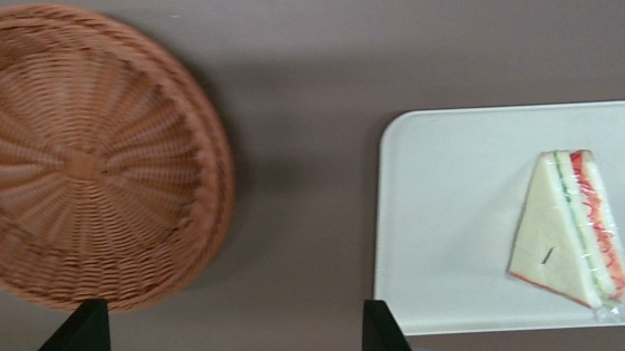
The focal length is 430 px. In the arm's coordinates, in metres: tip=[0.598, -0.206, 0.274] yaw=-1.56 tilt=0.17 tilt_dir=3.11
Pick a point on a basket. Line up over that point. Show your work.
Basket: at (74, 169)
Spot straight below the gripper: (259, 129)
Offset right in the image ≈ -0.181 m
Offset up in the image ≈ -0.037 m
Image right, in the arm's axes = (cos(yaw), sin(yaw)) = (cos(-1.56), sin(-1.56)) = (0.011, -1.000)
Image up, in the arm's axes = (-sin(yaw), cos(yaw)) = (1.000, 0.011)
Move = offset right × image right + offset up × image up = -0.181 × (0.011, -1.000) + (-0.037) × (1.000, 0.011) = (-0.039, 0.181) m
Target = tip + move = (0.598, -0.206) + (-0.039, 0.181) = (0.559, -0.025) m
Length of the move = √((-0.039)² + 0.181²) = 0.185 m
Lined up before moving (within 0.02 m)? 0.185 ≥ 0.02, so no
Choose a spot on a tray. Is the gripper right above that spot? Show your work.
Tray: at (455, 166)
Spot straight below the gripper: (259, 129)
Offset right in the image ≈ 0.197 m
Offset up in the image ≈ -0.039 m
Image right, in the arm's axes = (cos(yaw), sin(yaw)) = (cos(-1.56), sin(-1.56)) = (0.011, -1.000)
Image up, in the arm's axes = (-sin(yaw), cos(yaw)) = (1.000, 0.011)
Move = offset right × image right + offset up × image up = 0.197 × (0.011, -1.000) + (-0.039) × (1.000, 0.011) = (-0.037, -0.197) m
Target = tip + move = (0.598, -0.206) + (-0.037, -0.197) = (0.561, -0.403) m
Length of the move = √((-0.037)² + (-0.197)²) = 0.200 m
Lined up (within 0.02 m)? 0.200 ≥ 0.02, so no
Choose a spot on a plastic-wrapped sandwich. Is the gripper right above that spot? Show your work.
Plastic-wrapped sandwich: at (569, 255)
Spot straight below the gripper: (259, 129)
Offset right in the image ≈ 0.280 m
Offset up in the image ≈ -0.100 m
Image right, in the arm's axes = (cos(yaw), sin(yaw)) = (cos(-1.56), sin(-1.56)) = (0.011, -1.000)
Image up, in the arm's axes = (-sin(yaw), cos(yaw)) = (1.000, 0.011)
Move = offset right × image right + offset up × image up = 0.280 × (0.011, -1.000) + (-0.100) × (1.000, 0.011) = (-0.097, -0.281) m
Target = tip + move = (0.598, -0.206) + (-0.097, -0.281) = (0.501, -0.487) m
Length of the move = √((-0.097)² + (-0.281)²) = 0.297 m
Lined up (within 0.02 m)? 0.297 ≥ 0.02, so no
